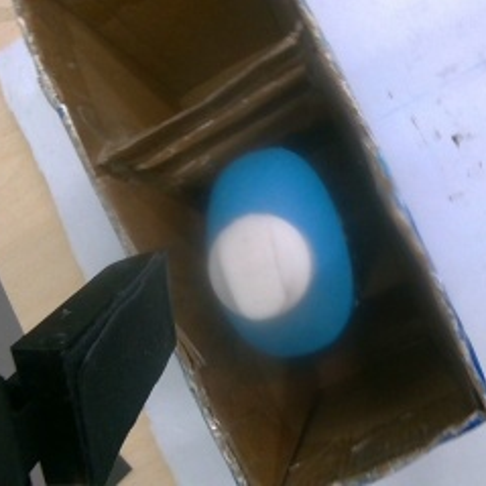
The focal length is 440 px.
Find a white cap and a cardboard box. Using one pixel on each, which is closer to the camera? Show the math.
White cap: at (261, 261), depth ≈ 13.2 cm
Cardboard box: at (188, 80), depth ≈ 32.0 cm
Depths: 13.2 < 32.0
Closer to the camera: white cap
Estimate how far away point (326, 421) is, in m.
0.239
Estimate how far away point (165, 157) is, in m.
0.208
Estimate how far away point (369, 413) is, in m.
0.219
